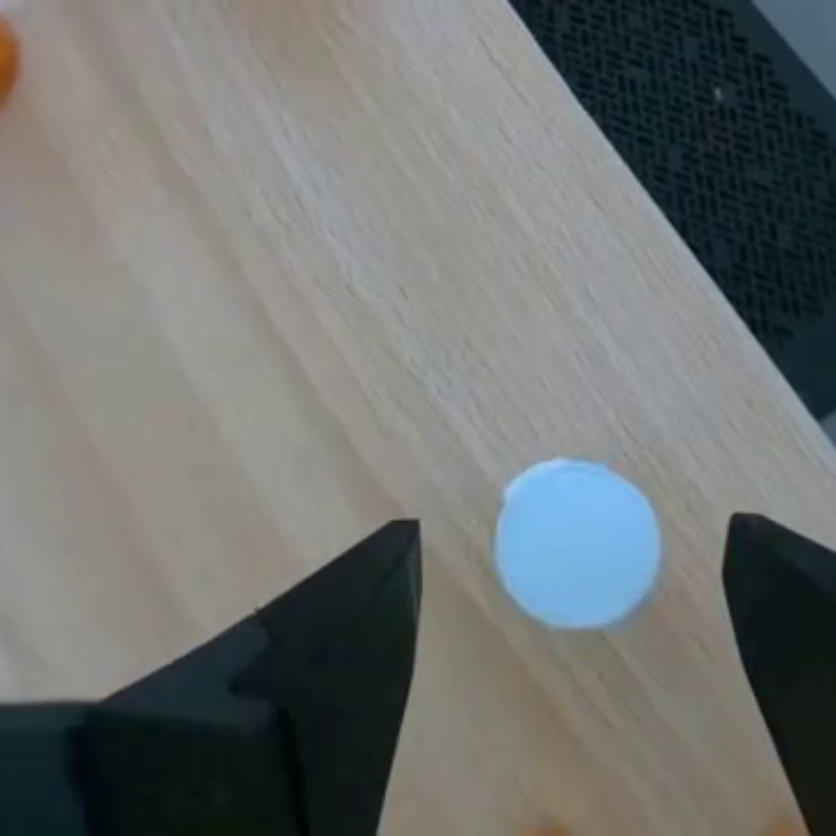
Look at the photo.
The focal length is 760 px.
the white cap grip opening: 2.6 cm.
